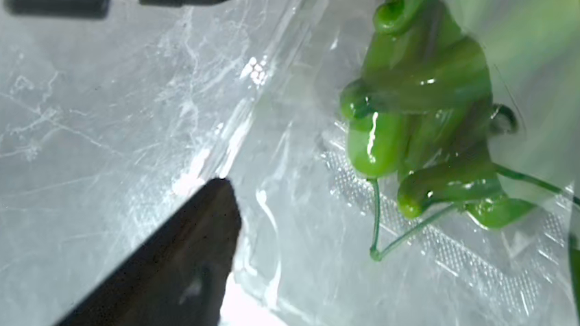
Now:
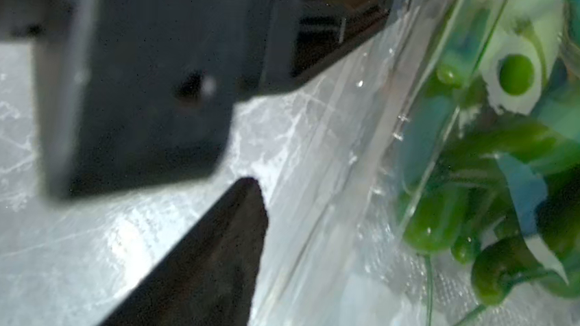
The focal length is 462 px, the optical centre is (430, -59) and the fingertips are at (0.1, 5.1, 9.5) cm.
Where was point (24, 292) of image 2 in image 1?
[33, 222]
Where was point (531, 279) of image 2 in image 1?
[457, 204]
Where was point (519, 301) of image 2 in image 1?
[449, 234]
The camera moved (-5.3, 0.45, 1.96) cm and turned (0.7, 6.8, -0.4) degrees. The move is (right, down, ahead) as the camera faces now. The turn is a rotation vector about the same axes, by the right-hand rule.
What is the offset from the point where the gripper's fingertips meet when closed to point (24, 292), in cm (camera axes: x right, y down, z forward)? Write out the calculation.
Same point in image 1: (33, 222)
Lens distortion: small
Without the rotation = (33, 222) rotated by (-0.7, -6.8, 0.4) degrees = (-80, 262)
Parallax in x = -80 − 24 = -104 px
Pixels from centre = -80 − 430 = -510 px
Depth = (focal length × move right − pixels from centre × move ahead) ÷ parallax = (462 × (-5.3) − (-510) × 1.96) ÷ (-104) = (-2448.6 − (-999.6)) ÷ (-104) = -1449 ÷ (-104) = 13.9 cm
Right of the camera ≈ -12.2 cm
Down from the camera ≈ 9.9 cm
From the fingertips = (right, down, depth) − fingertips = (-12.2, 9.9, 13.9) − (0.1, 5.1, 9.5) = (-12.3, 4.8, 4.4) cm
Would the fingertips close on that exact spot? no
